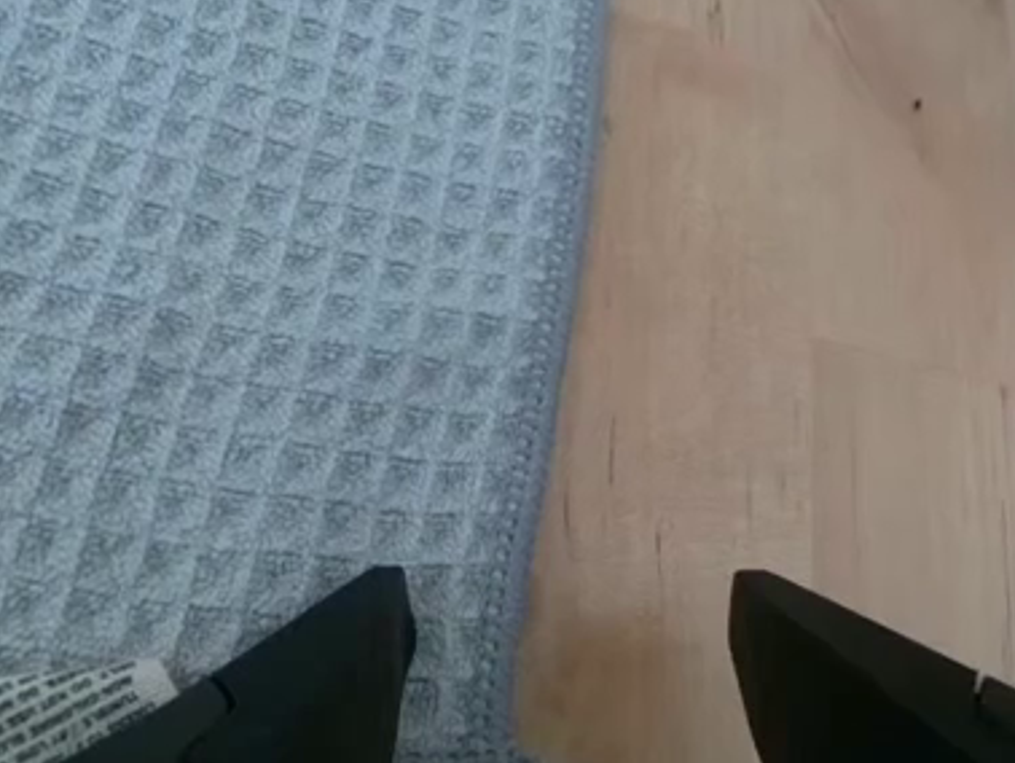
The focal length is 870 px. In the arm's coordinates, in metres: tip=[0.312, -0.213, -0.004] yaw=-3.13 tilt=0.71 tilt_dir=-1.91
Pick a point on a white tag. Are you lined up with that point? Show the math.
White tag: pixel (33, 713)
Spot straight below the gripper: (542, 628)
Offset right in the picture: about -0.062 m
Offset up in the picture: about -0.012 m
Picture right, in the arm's axes = (cos(yaw), sin(yaw)) = (cos(-3.13), sin(-3.13)) = (-1.000, -0.012)
Picture up, in the arm's axes = (-sin(yaw), cos(yaw)) = (0.012, -1.000)
Move = offset right * picture right + offset up * picture up = -0.062 * (-1.000, -0.012) + (-0.012) * (0.012, -1.000) = (0.062, 0.013) m
Goal = tip + move = (0.312, -0.213) + (0.062, 0.013) = (0.374, -0.200) m
Length of the move = sqrt(0.062^2 + 0.013^2) = 0.063 m
Lined up (within 0.02 m)? 0.063 >= 0.02, so no
